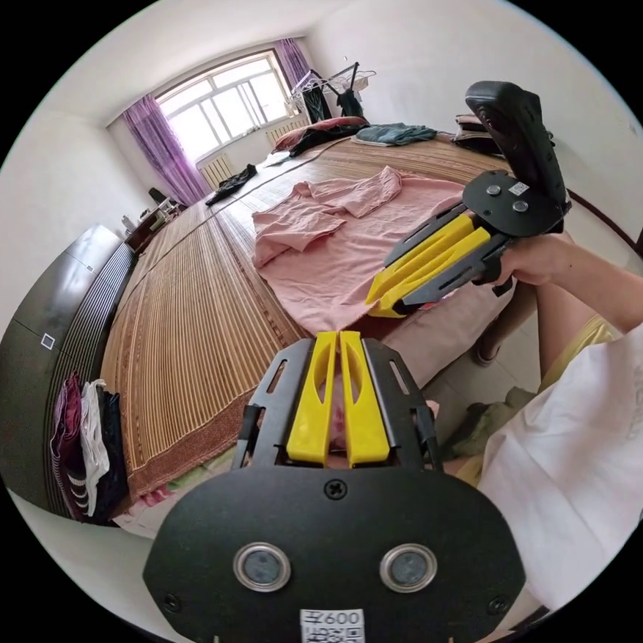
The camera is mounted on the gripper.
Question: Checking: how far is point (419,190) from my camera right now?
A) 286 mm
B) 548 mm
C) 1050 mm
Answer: B) 548 mm

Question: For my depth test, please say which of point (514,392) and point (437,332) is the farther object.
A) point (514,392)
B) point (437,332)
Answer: A) point (514,392)

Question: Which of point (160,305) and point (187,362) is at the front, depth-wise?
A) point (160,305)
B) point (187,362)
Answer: B) point (187,362)

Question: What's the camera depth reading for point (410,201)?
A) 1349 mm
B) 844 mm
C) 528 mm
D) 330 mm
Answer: C) 528 mm

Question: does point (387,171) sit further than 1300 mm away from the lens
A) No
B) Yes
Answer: A) No

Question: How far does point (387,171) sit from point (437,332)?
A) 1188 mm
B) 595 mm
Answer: B) 595 mm

